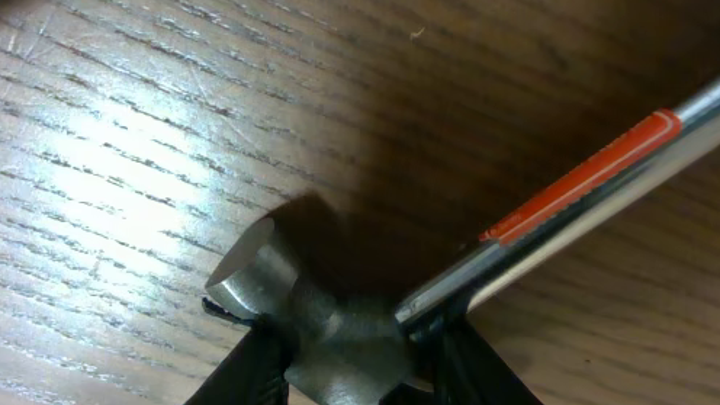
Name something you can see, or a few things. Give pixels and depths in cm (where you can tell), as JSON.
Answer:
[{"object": "hammer", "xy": [318, 318], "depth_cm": 8.4}, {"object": "orange band", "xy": [578, 180]}]

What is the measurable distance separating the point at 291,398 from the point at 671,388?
84mm

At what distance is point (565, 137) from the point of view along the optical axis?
0.269 ft

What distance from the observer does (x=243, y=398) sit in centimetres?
6.6

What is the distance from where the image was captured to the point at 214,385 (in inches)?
2.65

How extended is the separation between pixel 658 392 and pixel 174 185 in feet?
0.364

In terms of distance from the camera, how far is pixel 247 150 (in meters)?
0.083

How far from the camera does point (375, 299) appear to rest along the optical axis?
0.086 metres

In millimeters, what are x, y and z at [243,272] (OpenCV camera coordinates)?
(-20, 12, 80)

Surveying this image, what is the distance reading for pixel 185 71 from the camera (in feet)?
0.253

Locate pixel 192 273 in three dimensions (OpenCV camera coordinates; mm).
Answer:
(-33, 14, 93)

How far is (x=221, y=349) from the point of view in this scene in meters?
0.101

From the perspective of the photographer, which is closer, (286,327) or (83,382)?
(286,327)

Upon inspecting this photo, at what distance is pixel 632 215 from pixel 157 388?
104 mm

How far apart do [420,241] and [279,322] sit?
1.17 inches

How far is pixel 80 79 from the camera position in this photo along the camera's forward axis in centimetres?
7.8

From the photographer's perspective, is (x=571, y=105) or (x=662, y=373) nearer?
(x=571, y=105)
